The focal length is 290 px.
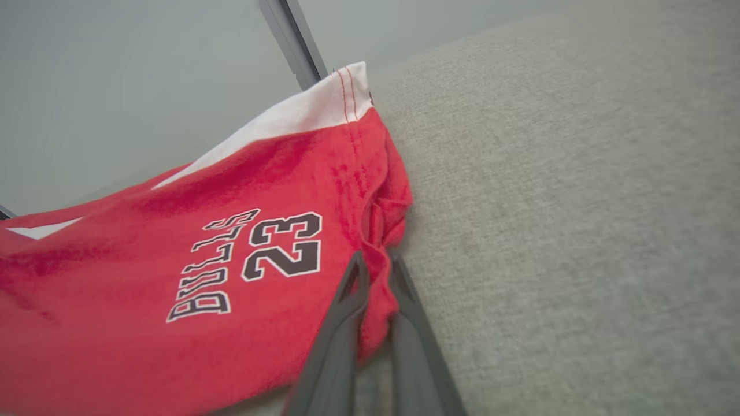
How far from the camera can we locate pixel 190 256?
0.128 m

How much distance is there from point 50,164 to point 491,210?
1053mm

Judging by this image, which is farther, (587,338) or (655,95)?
(655,95)

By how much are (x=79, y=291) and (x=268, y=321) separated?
11.2 cm

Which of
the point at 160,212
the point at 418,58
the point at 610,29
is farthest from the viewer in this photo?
the point at 418,58

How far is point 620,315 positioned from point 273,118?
0.536 feet

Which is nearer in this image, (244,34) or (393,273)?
(393,273)

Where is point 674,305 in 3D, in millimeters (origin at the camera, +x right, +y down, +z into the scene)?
(77, 19, 69)

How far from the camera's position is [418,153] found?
0.466 ft

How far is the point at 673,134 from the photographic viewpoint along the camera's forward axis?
0.336ft

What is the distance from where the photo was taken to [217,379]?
8.7 cm

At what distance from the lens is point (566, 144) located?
0.380 ft

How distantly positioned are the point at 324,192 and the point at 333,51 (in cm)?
54.6

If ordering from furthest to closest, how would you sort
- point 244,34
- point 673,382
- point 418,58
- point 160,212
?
point 244,34 > point 418,58 > point 160,212 > point 673,382

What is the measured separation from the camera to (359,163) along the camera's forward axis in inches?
5.18

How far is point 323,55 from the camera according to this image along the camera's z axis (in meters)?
0.563

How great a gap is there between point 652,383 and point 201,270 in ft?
0.485

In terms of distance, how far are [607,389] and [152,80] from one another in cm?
79.6

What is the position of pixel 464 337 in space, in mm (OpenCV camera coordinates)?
(27, 30, 81)

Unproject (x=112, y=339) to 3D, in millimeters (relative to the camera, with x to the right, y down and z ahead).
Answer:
(-98, 42, 106)

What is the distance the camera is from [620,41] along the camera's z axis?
0.522 feet

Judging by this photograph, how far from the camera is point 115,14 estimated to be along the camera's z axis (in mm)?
491

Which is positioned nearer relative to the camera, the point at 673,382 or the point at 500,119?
the point at 673,382
